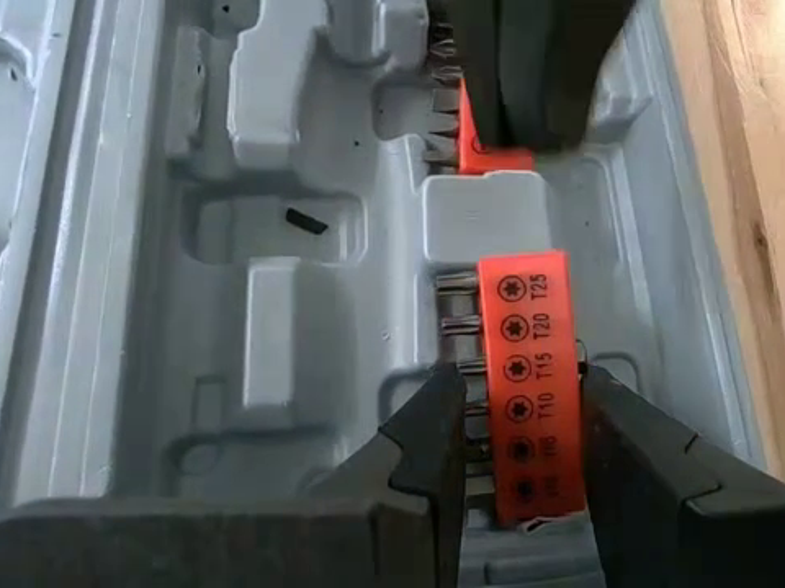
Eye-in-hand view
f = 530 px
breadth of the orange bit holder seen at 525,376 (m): 0.016
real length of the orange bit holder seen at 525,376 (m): 0.047
